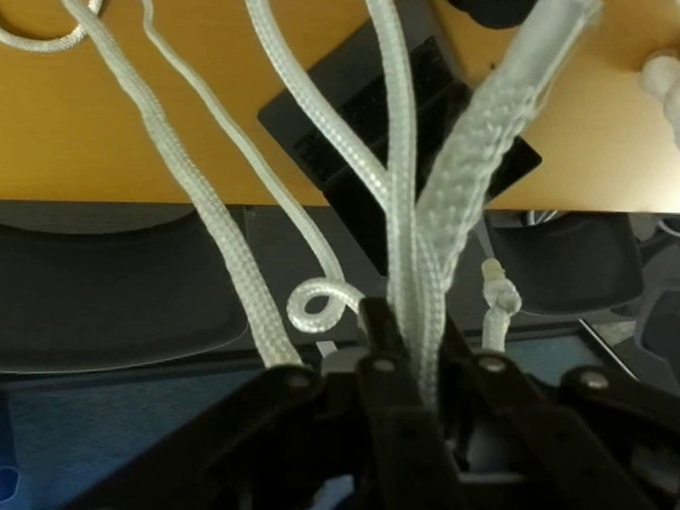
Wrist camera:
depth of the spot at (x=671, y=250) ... 2.411 meters
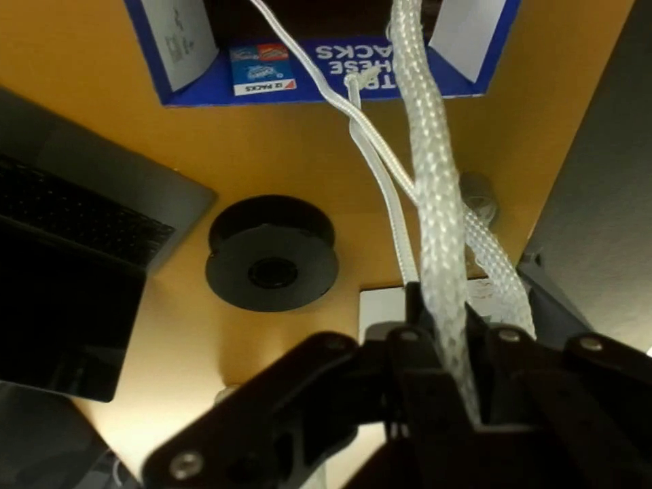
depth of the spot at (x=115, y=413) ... 1.216 meters
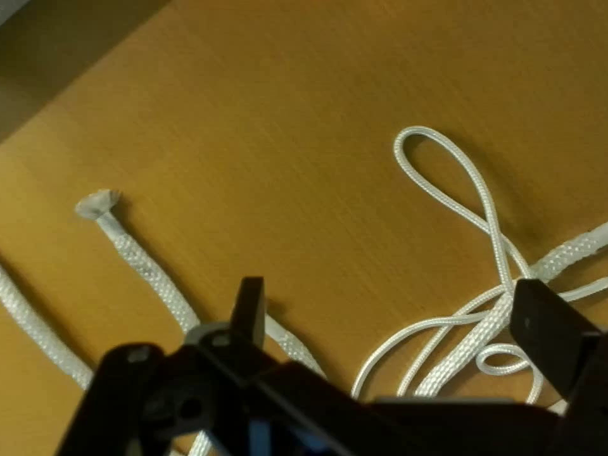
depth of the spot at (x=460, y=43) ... 0.302 meters
